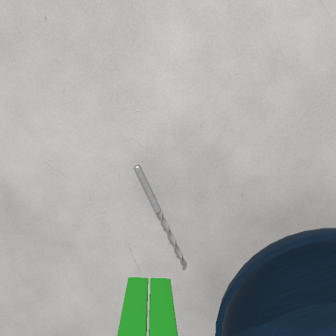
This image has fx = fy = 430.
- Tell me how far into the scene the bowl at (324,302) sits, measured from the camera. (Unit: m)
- 0.228 meters
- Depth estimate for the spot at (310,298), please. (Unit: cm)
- 22.8 centimeters
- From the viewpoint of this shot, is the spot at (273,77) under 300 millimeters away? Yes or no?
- yes
